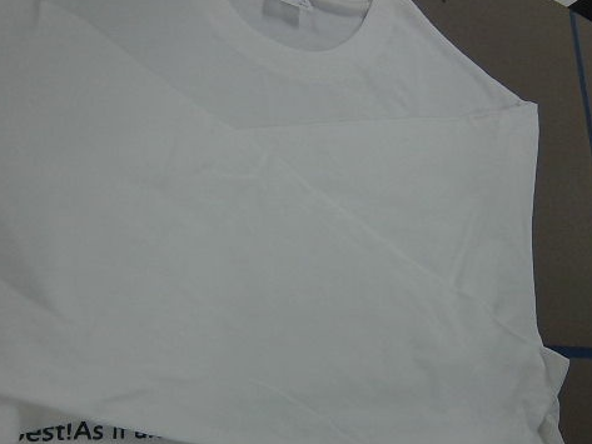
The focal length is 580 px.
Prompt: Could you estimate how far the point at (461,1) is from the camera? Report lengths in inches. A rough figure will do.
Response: 22

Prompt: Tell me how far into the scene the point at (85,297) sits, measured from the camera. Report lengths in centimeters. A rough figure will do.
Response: 30

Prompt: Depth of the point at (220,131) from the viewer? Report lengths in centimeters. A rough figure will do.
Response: 38

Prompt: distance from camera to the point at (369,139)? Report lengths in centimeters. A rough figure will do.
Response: 44

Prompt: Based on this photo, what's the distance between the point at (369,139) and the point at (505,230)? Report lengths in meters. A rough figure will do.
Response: 0.15

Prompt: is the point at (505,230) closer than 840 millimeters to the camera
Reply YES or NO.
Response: YES

